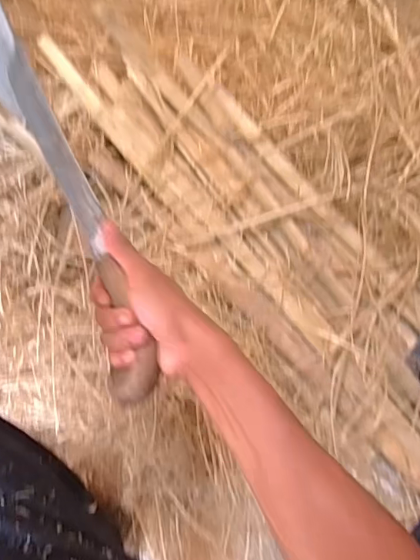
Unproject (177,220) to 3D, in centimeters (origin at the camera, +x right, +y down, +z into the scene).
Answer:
(-5.8, -10.3, 78.9)

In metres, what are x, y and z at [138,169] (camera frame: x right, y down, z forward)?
(-0.126, -0.193, 0.794)

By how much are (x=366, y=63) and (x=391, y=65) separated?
0.159 feet

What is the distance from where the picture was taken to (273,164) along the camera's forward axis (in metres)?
0.789

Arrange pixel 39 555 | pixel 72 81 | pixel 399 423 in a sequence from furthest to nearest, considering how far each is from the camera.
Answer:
1. pixel 72 81
2. pixel 399 423
3. pixel 39 555

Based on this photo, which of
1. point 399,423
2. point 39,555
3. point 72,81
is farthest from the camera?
point 72,81

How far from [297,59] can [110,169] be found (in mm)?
380

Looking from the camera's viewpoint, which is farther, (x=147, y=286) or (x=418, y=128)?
(x=418, y=128)

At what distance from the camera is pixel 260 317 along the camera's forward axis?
765 millimetres

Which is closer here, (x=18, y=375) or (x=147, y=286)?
(x=147, y=286)

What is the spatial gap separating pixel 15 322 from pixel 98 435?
22.3 cm

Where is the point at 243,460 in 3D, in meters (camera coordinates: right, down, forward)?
(0.021, 0.126, 0.343)

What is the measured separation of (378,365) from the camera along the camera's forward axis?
2.370 feet

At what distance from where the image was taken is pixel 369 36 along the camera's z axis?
0.853 metres

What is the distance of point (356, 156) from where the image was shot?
82.3cm

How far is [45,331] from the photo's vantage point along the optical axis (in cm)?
74.0

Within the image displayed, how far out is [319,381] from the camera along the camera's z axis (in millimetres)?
731

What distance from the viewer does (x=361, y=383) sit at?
69.8 cm

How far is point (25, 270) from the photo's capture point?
0.761m

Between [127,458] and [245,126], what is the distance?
561 mm

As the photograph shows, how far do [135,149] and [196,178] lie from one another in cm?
11.7

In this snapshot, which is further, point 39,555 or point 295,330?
point 295,330

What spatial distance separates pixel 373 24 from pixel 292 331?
57.1 cm
